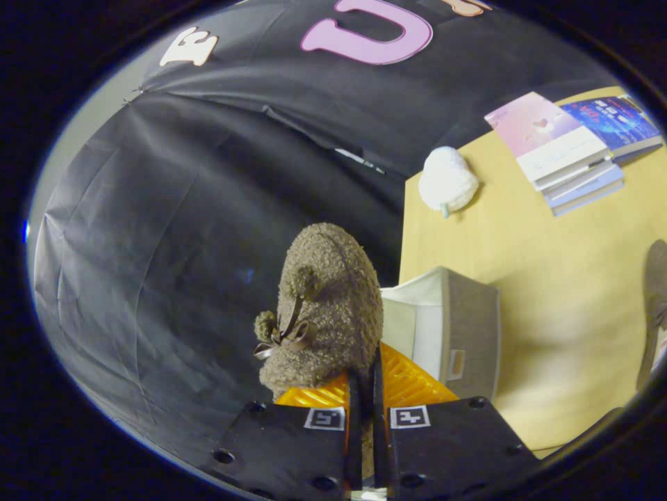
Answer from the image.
What's the distance from my viewpoint to the point at (317, 161) in millimeters? Number only.
661
What distance separates the point at (475, 371) from the camera in millimeters? Number only.
201
What's the range from the camera to the point at (527, 380) in millimeters? Number only.
181
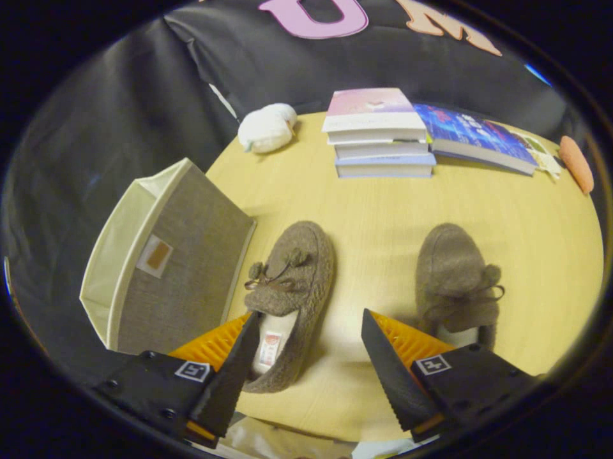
What's the distance from my viewpoint to the point at (305, 174) in millimeters? Number only.
389
What distance separates the point at (225, 171) from the camera in millimeters? Number only.
487
What's the range from the camera to the point at (315, 159) in millimeters? Number only.
411
